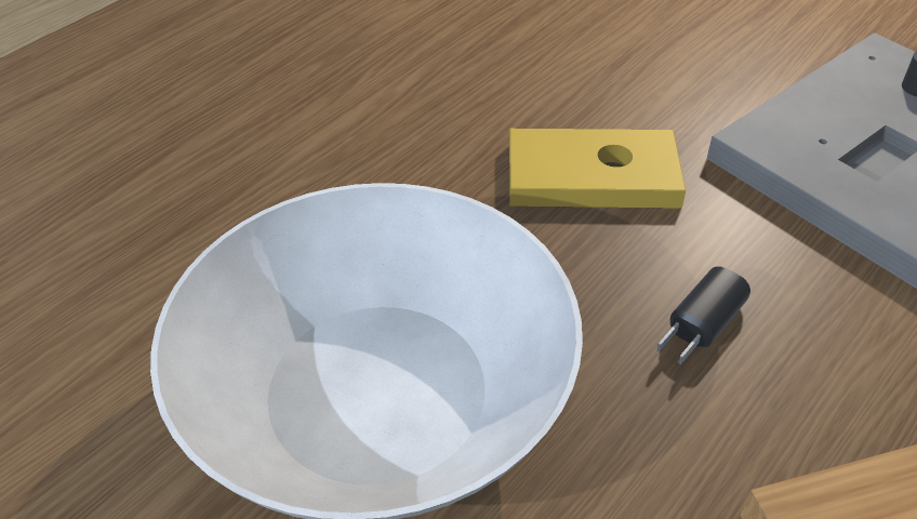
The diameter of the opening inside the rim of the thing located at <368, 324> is 19.1 centimetres.
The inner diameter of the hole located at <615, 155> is 2.2 centimetres.
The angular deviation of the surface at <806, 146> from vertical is 90 degrees.
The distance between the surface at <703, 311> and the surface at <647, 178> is 11.2 centimetres.
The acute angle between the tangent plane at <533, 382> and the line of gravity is 42 degrees.
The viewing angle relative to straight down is 44 degrees.
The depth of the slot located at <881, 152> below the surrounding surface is 1.1 centimetres.
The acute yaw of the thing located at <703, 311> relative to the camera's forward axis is 41 degrees.
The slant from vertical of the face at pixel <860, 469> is 90 degrees.
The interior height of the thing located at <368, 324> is 5.0 centimetres.
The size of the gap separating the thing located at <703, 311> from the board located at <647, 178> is 6.4 centimetres.
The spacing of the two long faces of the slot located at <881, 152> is 2.7 centimetres.
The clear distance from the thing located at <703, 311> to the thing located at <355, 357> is 6.2 centimetres.
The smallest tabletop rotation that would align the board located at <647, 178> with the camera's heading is 87 degrees.
